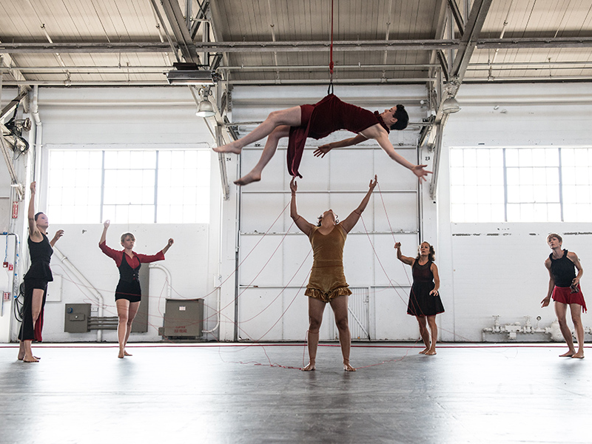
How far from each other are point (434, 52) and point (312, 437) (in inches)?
331

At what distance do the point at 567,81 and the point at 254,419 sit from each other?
10.0 m

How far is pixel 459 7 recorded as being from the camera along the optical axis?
8108 mm

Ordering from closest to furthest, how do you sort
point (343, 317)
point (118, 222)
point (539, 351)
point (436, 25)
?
point (343, 317) < point (539, 351) < point (436, 25) < point (118, 222)

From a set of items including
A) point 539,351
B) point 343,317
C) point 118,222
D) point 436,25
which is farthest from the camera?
point 118,222

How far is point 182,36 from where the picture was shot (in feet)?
22.2

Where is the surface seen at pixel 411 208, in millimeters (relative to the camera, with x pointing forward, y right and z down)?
(10103, 2254, -266)

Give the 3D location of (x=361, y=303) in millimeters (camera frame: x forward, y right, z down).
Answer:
(9902, 1247, 1540)

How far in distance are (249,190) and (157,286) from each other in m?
2.56

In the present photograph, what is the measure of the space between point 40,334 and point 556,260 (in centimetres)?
621

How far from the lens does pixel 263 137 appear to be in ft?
12.1

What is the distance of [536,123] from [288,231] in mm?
5327

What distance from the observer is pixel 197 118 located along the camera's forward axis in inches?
416

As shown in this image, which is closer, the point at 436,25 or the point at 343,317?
the point at 343,317

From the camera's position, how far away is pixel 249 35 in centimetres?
927

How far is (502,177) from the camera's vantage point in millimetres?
10192

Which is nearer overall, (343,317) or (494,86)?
(343,317)

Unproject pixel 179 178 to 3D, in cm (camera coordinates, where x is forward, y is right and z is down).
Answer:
(1059, -234, -87)

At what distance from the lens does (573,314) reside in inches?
250

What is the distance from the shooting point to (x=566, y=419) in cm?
264

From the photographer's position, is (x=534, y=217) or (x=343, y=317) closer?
(x=343, y=317)

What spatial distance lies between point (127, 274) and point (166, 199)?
4401 mm

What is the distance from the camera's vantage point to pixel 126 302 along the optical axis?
6.32 meters
